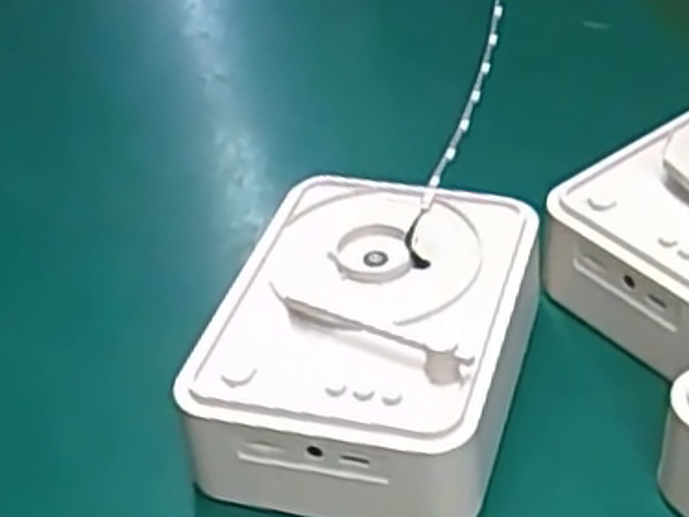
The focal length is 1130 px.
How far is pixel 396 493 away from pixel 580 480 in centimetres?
6.7

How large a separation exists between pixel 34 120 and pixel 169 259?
305 mm

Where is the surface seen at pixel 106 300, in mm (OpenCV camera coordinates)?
(-392, 68, 1966)

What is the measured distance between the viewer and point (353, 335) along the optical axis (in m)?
0.371

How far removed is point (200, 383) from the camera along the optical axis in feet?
1.180

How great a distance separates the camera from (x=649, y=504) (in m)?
0.359

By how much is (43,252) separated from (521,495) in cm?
168.3

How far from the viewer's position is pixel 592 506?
0.364 metres

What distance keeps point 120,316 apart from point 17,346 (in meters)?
0.177

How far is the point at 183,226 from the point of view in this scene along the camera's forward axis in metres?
1.938

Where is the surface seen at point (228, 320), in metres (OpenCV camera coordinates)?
(-0.037, 0.020, 0.378)

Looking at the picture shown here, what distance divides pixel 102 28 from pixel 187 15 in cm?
12.8

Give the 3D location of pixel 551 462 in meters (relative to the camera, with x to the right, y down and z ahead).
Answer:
(0.071, 0.069, 0.382)

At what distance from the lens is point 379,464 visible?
1.124 feet

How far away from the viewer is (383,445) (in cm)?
33.9

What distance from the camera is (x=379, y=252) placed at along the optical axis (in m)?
0.400

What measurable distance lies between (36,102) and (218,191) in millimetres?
310

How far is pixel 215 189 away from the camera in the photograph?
6.118ft
